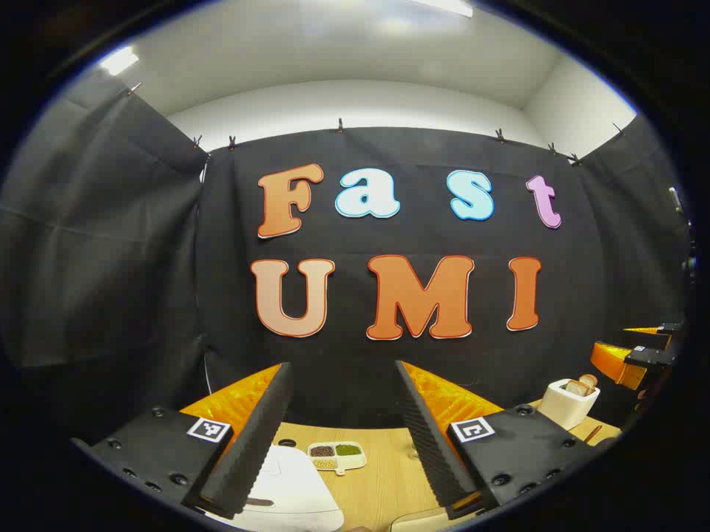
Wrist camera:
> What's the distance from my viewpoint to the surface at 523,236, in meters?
0.680
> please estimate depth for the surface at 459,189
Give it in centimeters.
75.7
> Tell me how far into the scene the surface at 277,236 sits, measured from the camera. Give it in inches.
34.3
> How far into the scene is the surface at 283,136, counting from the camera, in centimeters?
97.4
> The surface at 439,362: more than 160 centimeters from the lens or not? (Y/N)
N
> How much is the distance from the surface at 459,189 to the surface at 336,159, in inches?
19.9
